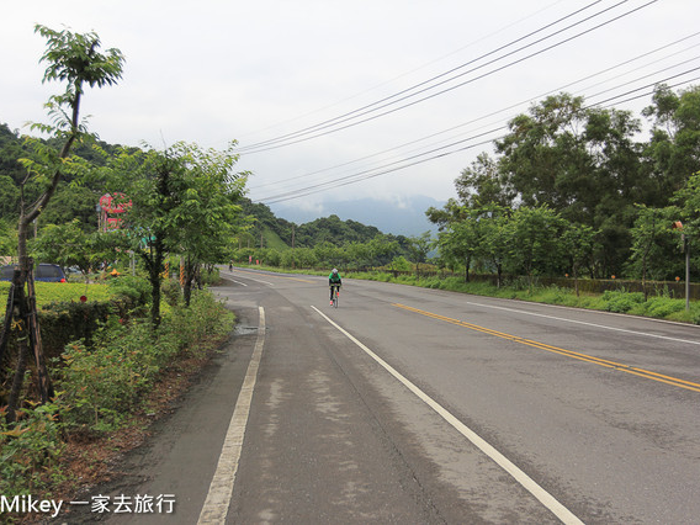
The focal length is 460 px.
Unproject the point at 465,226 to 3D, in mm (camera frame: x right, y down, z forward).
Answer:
(7978, -2511, 32126)

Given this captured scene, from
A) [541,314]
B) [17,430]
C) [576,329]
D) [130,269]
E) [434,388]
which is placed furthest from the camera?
[541,314]

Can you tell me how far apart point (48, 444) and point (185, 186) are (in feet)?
16.1

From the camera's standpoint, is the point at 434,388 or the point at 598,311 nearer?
the point at 434,388

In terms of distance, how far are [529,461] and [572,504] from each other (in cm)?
79

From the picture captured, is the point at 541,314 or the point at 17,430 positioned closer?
the point at 17,430

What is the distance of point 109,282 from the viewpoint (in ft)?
25.9

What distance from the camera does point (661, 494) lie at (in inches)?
142

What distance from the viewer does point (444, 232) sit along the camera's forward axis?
34.3 m

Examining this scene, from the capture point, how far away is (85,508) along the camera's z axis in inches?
134

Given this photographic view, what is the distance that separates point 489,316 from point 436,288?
19885mm

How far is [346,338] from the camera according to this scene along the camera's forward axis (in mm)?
11782

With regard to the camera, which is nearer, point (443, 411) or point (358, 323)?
point (443, 411)

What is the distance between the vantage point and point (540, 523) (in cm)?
317

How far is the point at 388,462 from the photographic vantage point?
4.17 m

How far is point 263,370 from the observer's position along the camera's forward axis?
8.24 metres

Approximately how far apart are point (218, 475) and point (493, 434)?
9.24 ft

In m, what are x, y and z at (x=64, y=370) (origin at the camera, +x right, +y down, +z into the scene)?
(-3.30, 1.25, 5.24)

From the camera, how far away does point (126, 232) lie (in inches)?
289

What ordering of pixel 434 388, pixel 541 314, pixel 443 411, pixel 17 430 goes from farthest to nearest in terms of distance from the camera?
pixel 541 314 → pixel 434 388 → pixel 443 411 → pixel 17 430

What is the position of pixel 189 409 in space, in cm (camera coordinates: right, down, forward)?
(-206, 189, 585)

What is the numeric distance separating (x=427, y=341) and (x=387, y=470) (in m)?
7.12

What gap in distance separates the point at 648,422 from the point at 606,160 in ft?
106
